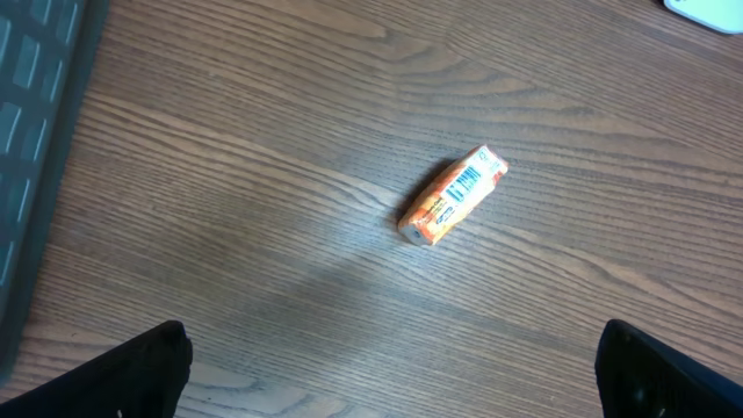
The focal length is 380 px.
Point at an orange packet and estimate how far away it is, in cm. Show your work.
Position in the image: (462, 185)
Edge pixels: (407, 238), (495, 155)
Apparent span = √((495 - 407)² + (238 - 155)²) = 121 px
Real span ≈ 8.1 cm
Distance from the camera = focal length · real span / apparent span = 380 · 8.1 / 121 = 25.4 cm
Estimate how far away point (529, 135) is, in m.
0.310
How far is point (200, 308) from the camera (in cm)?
26.9
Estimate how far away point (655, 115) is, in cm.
32.7
